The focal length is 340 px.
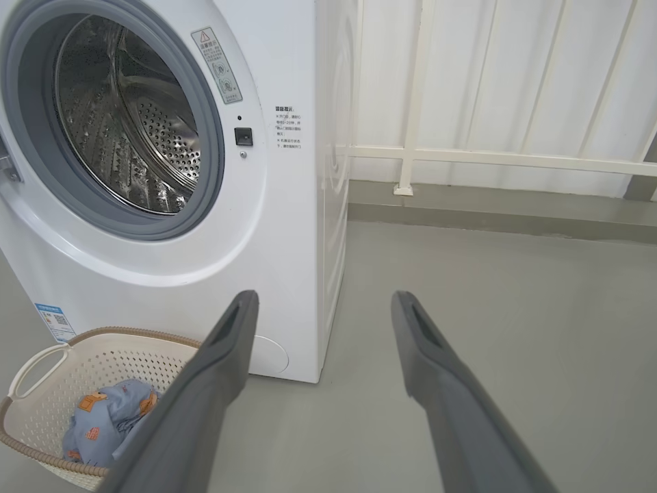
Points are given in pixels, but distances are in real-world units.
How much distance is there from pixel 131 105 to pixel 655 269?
1420 millimetres

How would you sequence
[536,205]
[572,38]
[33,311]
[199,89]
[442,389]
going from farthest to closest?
[536,205] > [572,38] > [33,311] > [199,89] > [442,389]

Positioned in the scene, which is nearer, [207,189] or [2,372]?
[207,189]

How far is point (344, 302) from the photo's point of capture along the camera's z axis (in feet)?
2.724

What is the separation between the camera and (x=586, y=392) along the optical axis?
24.57 inches

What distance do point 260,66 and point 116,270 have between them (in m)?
0.415

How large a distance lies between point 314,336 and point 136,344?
31.1 cm

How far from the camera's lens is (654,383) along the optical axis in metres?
0.633

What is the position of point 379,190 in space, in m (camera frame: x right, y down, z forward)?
(0.185, -0.205, 1.259)

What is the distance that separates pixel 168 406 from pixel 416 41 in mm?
1208

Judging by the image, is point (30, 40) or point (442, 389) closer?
point (442, 389)

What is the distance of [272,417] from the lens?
22.44 inches

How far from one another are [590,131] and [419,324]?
128.0cm

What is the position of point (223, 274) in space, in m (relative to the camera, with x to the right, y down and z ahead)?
(-0.158, 0.042, 0.501)

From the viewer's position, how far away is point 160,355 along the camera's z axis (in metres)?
0.568

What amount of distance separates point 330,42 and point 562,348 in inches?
28.91

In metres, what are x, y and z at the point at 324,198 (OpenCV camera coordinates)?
(-0.007, -0.065, 0.459)

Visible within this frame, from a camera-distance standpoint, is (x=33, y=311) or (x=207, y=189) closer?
(x=207, y=189)

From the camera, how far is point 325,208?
478 mm

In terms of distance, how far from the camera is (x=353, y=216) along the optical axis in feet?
3.971

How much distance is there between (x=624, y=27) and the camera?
3.081 feet

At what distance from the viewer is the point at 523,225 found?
1149 millimetres

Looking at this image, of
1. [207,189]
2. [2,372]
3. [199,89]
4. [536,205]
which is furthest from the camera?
[536,205]
